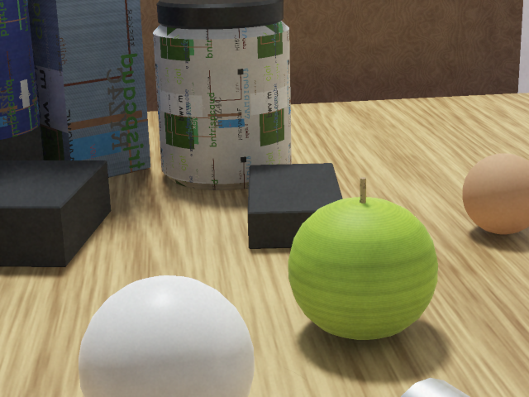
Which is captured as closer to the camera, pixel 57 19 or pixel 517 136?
pixel 57 19

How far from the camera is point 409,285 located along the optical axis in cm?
34.6

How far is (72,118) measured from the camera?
583 mm

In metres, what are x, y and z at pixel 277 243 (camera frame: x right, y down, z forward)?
(0.007, 0.023, 0.474)

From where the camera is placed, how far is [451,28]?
0.93 m

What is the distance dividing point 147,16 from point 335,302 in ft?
1.98

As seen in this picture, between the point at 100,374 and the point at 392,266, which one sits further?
the point at 392,266

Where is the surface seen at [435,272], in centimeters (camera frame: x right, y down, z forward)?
(6.7, 2.9, 35.9)

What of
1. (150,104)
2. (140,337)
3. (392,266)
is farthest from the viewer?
(150,104)

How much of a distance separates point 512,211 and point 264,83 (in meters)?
0.18

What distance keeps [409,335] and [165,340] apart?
138 mm

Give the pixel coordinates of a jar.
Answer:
[221, 90]

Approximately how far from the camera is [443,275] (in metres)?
0.43

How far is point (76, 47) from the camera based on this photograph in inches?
22.60

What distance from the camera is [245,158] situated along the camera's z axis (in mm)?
566

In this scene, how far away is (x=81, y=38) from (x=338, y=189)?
19.7cm

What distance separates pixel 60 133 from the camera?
592 mm

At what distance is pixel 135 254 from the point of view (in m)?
0.47
